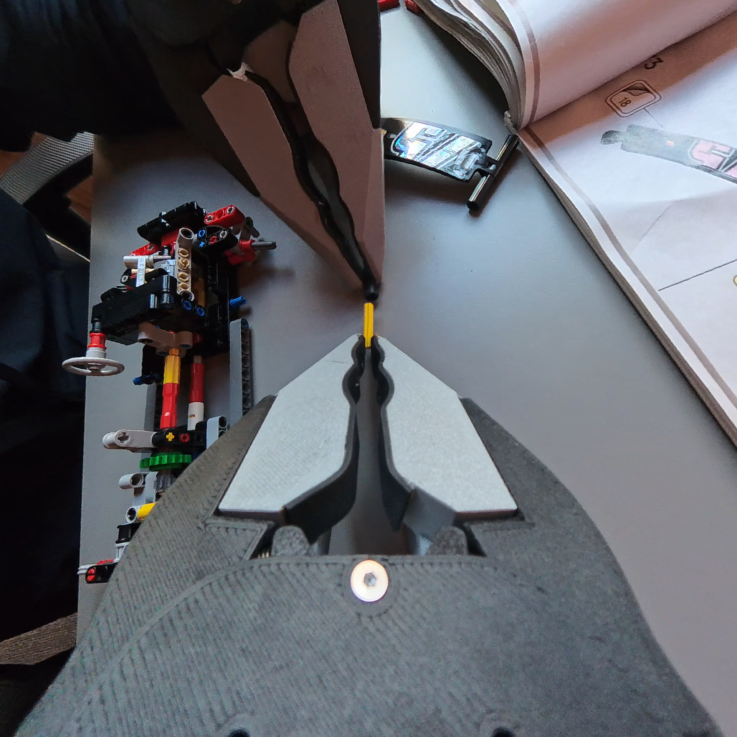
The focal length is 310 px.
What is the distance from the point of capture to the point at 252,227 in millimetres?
194

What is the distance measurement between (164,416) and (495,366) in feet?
0.545

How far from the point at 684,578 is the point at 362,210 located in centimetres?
17.8

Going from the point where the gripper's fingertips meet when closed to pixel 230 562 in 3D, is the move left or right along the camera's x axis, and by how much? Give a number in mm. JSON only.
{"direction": "left", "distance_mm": 24}

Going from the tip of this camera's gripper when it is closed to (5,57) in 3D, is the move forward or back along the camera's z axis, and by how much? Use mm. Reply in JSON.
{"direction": "forward", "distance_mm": 75}

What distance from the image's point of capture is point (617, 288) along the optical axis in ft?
0.421

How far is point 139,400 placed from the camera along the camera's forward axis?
20.7cm

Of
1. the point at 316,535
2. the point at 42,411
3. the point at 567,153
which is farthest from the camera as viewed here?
the point at 42,411

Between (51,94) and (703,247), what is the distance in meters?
0.445

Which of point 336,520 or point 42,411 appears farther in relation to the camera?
point 42,411

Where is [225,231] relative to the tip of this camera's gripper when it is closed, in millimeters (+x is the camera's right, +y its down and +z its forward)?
(-83, -66, 27)

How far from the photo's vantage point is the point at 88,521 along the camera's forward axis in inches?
7.69

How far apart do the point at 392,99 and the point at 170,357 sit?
20.9 cm

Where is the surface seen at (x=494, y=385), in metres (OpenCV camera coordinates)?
(0.055, 0.007, 0.134)

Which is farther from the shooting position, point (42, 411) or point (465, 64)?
point (42, 411)

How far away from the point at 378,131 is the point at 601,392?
13.7 centimetres

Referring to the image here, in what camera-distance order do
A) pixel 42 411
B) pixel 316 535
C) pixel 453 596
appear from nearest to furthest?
pixel 453 596
pixel 316 535
pixel 42 411

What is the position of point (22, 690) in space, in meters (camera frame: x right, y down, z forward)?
(-0.238, 0.221, 0.213)

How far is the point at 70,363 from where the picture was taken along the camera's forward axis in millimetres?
149

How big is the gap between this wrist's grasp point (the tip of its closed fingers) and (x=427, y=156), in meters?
0.100

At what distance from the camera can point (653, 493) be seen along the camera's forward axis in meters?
0.108

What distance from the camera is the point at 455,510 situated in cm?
6.4

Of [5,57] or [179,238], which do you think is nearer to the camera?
[179,238]

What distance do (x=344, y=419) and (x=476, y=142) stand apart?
158 mm

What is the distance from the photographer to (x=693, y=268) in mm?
117

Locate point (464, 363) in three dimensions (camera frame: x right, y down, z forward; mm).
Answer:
(44, -2, 141)

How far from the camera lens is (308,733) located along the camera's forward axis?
0.036m
